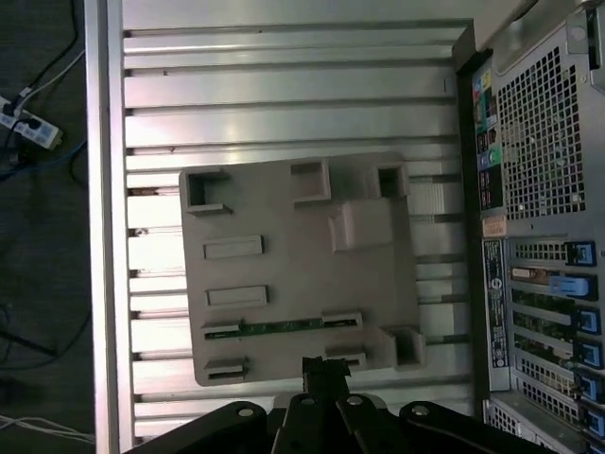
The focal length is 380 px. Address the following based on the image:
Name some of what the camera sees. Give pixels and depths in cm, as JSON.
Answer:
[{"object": "grey plastic tray", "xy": [285, 202], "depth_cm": 35.8}]

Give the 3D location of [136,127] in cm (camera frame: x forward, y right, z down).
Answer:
(36.6, -16.3, -10.3)

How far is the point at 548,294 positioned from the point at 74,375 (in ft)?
4.419

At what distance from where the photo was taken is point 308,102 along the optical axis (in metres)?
0.372

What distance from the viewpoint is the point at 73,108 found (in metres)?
1.213

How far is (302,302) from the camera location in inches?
13.95

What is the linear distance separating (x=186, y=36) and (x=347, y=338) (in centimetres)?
33.7

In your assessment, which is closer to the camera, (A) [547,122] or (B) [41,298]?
(A) [547,122]

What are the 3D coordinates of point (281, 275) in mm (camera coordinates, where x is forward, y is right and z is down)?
(354, -20, 42)

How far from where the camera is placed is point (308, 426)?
0.319ft

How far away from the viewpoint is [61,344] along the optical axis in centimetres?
118.3

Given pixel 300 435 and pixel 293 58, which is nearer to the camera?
pixel 300 435

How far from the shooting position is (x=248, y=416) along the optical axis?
0.105 m

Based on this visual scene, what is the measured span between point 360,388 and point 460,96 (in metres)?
0.298

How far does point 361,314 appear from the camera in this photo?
35.6 centimetres

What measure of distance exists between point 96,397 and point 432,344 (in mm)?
328

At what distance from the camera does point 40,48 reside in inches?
48.11
